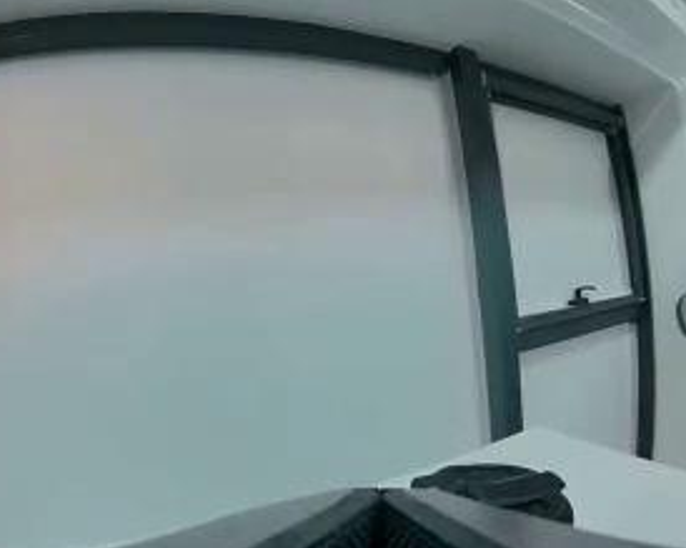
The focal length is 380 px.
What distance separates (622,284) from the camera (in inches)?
53.17

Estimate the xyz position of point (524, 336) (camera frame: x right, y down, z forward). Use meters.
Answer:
(0.552, 0.188, 1.061)

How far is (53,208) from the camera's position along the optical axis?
28.44 inches

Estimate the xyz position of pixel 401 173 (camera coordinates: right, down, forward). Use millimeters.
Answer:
(161, -281, 1029)

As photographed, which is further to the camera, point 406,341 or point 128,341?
point 406,341

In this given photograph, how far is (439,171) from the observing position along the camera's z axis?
107.4 centimetres

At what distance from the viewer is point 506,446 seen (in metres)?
0.624

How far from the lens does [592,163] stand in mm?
1330

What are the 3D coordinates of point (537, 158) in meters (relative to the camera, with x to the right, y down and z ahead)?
(0.672, -0.415, 1.205)

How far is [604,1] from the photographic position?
38.57 inches

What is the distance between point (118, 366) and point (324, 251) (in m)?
0.535

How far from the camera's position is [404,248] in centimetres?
100.6

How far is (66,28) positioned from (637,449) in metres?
2.495

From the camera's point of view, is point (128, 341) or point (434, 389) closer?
point (128, 341)

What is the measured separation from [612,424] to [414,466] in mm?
959

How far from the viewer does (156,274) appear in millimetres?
789

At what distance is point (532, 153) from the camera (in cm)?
119.5

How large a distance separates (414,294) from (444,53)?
0.763 m

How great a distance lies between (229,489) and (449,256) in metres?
0.840

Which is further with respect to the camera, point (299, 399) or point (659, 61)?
point (659, 61)

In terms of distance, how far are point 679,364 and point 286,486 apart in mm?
1607
